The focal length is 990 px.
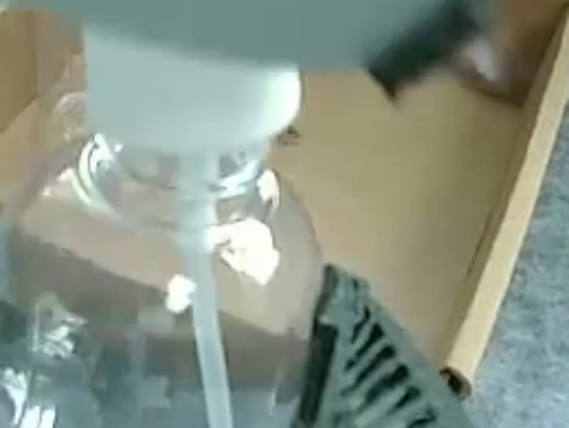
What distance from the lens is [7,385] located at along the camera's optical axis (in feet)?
0.38

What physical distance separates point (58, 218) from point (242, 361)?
0.03 meters

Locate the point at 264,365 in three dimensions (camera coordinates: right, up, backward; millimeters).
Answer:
(-2, -17, -115)

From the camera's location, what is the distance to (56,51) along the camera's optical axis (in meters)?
0.31

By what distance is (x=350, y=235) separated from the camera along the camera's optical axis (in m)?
0.28

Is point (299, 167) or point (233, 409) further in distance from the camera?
point (299, 167)

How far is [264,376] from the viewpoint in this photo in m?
0.12

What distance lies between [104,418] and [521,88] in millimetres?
241

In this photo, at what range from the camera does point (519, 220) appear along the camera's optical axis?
235 millimetres

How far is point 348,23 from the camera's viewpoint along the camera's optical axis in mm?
89

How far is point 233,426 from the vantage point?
0.395 ft

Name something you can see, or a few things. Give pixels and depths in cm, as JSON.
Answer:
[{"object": "bottle", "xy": [117, 424], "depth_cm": 11.8}]

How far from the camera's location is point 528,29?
0.32 metres

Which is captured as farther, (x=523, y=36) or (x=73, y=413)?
(x=523, y=36)

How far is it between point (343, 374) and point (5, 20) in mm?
197

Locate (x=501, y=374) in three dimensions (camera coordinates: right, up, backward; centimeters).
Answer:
(5.3, -3.9, -25.7)

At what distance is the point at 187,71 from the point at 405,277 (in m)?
0.19
